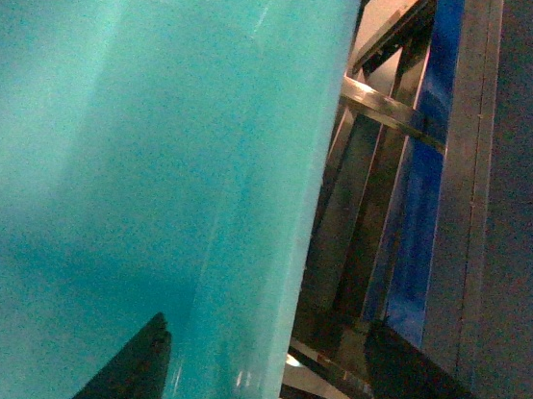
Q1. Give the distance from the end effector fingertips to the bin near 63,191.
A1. 10.7cm

